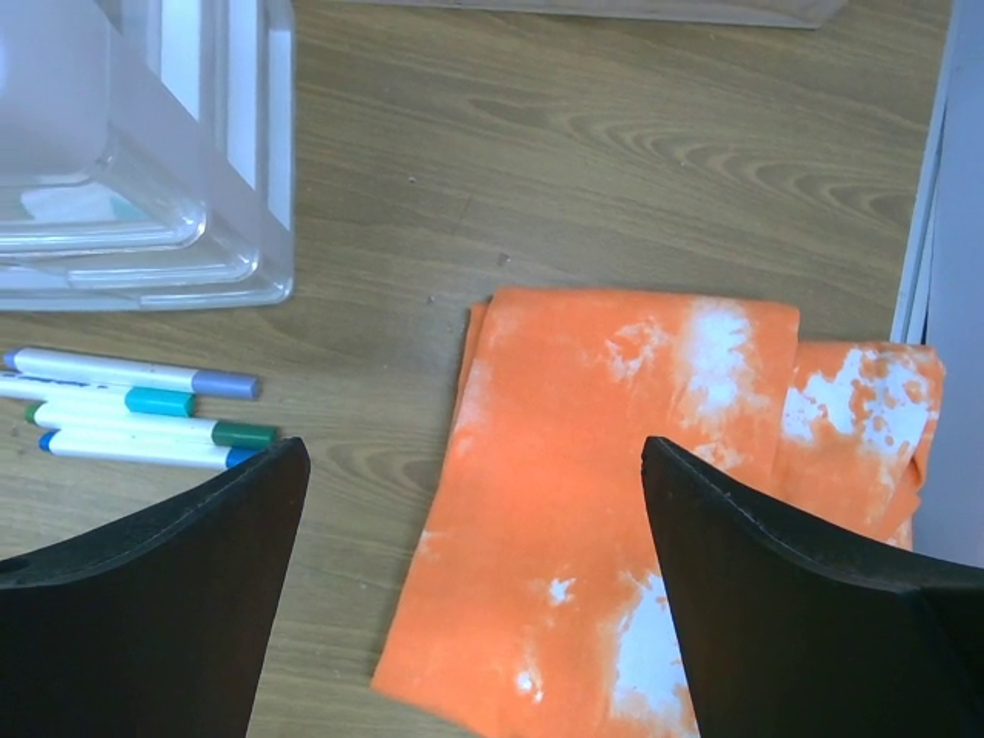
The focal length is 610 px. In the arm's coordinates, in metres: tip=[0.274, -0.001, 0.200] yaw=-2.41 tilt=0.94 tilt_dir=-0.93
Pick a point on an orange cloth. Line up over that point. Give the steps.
Orange cloth: at (531, 631)
Where the gripper would land: (449, 431)
Gap right in the image ≈ 0.042 m
Gap up in the image ≈ -0.106 m
Image right, in the arm's axes = (cos(yaw), sin(yaw)) = (cos(-2.41), sin(-2.41)) = (-0.744, -0.668)
Image up, in the arm's axes = (-sin(yaw), cos(yaw)) = (0.668, -0.744)
Move = gap right × image right + gap up × image up = 0.042 × (-0.744, -0.668) + (-0.106) × (0.668, -0.744) = (-0.102, 0.051) m
Target = tip + move = (0.274, -0.001) + (-0.102, 0.051) = (0.172, 0.050) m
Distance to move = √((-0.102)² + 0.051²) = 0.114 m
Lined up already (within 0.02 m)? 0.114 ≥ 0.02, so no
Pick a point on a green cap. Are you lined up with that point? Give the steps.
Green cap: at (172, 403)
Where the gripper would land: (449, 431)
Gap right in the image ≈ -0.142 m
Gap up in the image ≈ 0.016 m
Image right, in the arm's axes = (cos(yaw), sin(yaw)) = (cos(-2.41), sin(-2.41)) = (-0.744, -0.668)
Image up, in the arm's axes = (-sin(yaw), cos(yaw)) = (0.668, -0.744)
Move = gap right × image right + gap up × image up = -0.142 × (-0.744, -0.668) + 0.016 × (0.668, -0.744) = (0.116, 0.083) m
Target = tip + move = (0.274, -0.001) + (0.116, 0.083) = (0.390, 0.082) m
Distance to move = √(0.116² + 0.083²) = 0.143 m
Lined up (within 0.02 m)? 0.143 ≥ 0.02, so no
